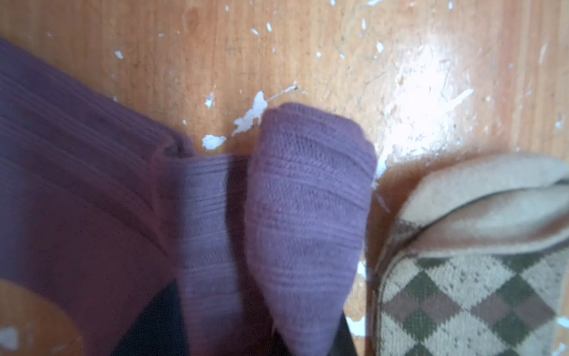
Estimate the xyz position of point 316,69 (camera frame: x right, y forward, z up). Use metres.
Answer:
(0.014, 0.099, 0.043)

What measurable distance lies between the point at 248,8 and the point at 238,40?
0.013 metres

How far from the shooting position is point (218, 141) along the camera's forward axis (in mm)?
104

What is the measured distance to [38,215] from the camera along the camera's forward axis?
0.348 ft

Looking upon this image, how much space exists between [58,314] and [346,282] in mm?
130

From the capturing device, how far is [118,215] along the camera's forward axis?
10.6 centimetres

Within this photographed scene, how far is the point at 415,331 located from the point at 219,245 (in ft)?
0.302

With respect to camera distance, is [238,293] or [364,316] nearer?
[238,293]

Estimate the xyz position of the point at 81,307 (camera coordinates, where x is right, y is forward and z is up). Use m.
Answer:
(-0.085, 0.111, -0.051)

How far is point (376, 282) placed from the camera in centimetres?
10.6

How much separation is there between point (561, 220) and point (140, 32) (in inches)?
6.78

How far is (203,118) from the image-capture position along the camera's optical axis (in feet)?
0.339

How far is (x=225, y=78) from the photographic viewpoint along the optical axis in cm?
10.1

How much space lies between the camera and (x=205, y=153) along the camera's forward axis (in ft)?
0.344

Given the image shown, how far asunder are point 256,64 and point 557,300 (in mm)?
163

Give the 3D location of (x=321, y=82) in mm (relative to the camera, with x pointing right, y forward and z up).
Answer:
(16, 99, 38)

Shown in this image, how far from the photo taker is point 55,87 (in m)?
0.101

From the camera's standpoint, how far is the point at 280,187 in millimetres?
65

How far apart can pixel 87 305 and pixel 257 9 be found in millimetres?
137
